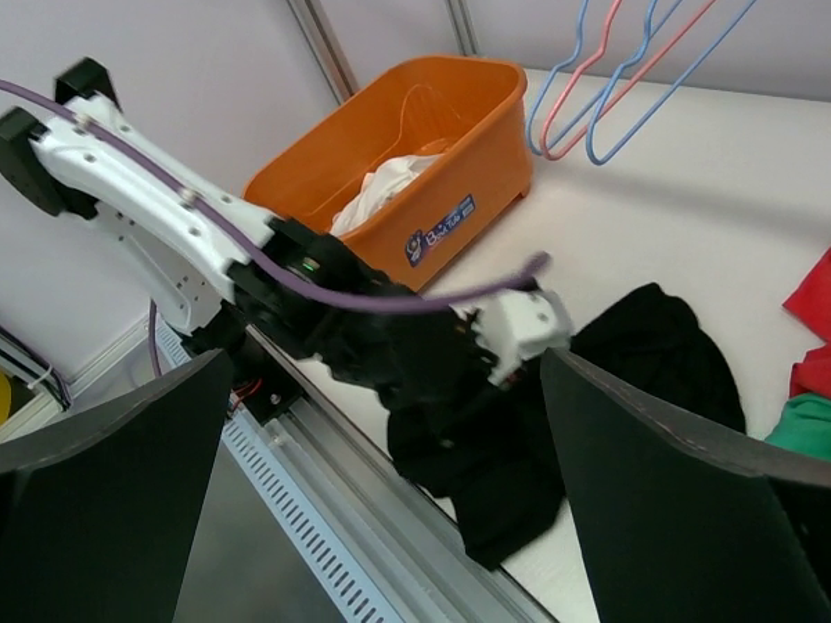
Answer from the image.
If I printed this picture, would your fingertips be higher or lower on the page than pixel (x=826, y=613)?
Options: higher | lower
higher

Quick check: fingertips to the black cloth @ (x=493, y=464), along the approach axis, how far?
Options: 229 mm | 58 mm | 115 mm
115 mm

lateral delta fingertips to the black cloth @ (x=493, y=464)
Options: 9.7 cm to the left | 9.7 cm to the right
9.7 cm to the right

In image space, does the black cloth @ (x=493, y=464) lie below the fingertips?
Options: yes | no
yes

